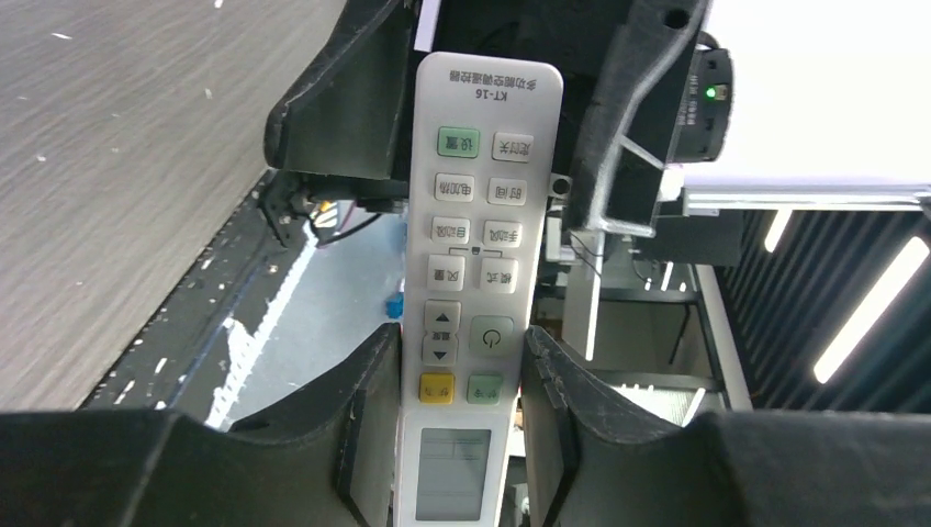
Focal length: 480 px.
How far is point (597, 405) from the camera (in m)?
0.08
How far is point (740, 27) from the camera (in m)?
0.67
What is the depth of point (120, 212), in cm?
32.6
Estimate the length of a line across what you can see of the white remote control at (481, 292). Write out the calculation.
True size ≈ 3.4 cm
Endpoints: (405, 288), (532, 296)
Size in pixels = √((532 − 405)² + (296 − 288)²) = 127 px
